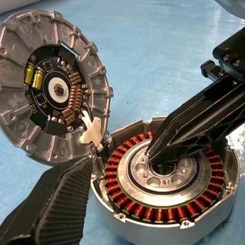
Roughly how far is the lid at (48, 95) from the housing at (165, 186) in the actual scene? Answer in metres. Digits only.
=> 0.087
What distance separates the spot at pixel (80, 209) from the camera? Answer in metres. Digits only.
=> 0.092
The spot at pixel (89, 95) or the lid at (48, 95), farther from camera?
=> spot at pixel (89, 95)
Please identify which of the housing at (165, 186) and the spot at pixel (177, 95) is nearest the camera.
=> housing at (165, 186)
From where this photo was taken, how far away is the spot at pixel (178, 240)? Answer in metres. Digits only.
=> 0.133
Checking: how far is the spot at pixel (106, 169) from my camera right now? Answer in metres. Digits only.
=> 0.173
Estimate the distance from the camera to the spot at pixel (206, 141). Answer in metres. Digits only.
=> 0.151
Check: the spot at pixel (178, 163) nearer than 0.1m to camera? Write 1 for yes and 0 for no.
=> 0
